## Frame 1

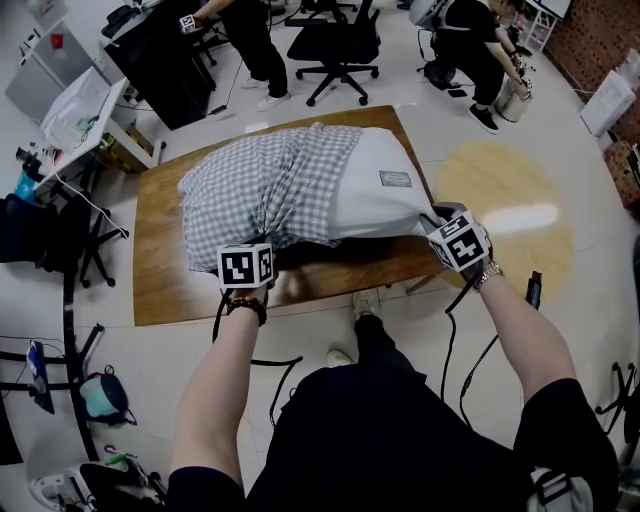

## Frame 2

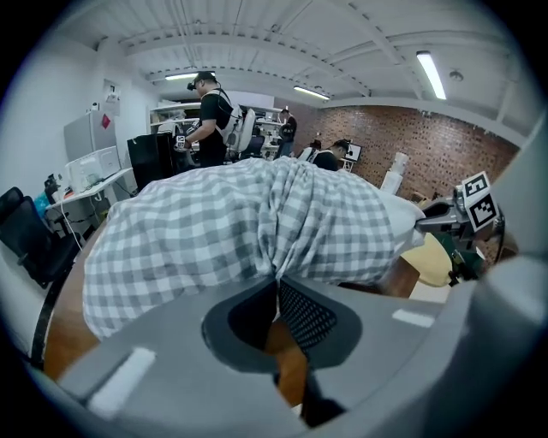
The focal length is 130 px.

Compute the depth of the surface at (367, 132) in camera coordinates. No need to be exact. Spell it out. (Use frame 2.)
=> two hundred sixty-eight centimetres
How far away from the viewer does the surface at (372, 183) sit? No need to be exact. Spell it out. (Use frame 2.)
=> two hundred eighty centimetres
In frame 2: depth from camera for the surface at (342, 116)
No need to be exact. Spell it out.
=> three hundred twenty-four centimetres
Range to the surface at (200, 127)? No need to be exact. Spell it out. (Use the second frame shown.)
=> eighty-seven centimetres
